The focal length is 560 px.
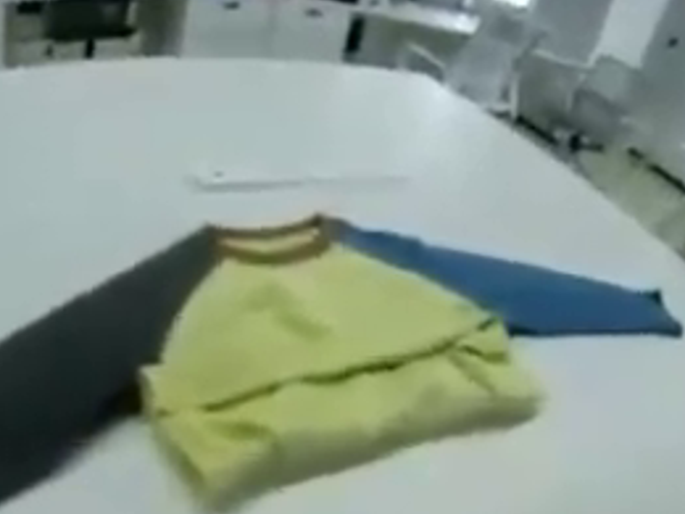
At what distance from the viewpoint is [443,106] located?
3.859 ft

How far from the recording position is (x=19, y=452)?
0.939 feet

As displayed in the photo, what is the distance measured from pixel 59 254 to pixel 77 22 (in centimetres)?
305.7

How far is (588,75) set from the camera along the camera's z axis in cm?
361.0

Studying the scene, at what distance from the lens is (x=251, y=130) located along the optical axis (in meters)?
0.796

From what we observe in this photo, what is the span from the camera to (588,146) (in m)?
4.071

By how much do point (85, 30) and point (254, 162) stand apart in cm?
288.1

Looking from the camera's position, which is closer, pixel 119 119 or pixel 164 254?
pixel 164 254

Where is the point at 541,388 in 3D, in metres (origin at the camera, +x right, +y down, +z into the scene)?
(0.172, 0.109, 0.449)

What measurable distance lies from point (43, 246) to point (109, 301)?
0.115 metres

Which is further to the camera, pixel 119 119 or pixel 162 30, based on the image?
pixel 162 30

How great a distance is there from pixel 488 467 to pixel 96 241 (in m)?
0.396

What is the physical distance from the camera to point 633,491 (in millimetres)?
370

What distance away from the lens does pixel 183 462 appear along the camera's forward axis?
31.4cm

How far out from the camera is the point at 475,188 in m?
0.799

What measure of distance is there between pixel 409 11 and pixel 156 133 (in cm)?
279.2

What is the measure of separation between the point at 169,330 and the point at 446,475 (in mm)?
228

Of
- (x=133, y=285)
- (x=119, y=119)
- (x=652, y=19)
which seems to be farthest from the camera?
(x=652, y=19)

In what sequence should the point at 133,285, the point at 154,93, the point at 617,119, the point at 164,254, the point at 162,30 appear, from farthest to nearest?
the point at 617,119, the point at 162,30, the point at 154,93, the point at 164,254, the point at 133,285

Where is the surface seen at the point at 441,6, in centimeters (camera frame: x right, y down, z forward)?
(78.9, -217.0, 437.9)

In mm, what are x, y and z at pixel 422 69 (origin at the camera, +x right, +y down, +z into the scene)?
(347, -861, 2424)

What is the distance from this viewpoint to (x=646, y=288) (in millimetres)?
687
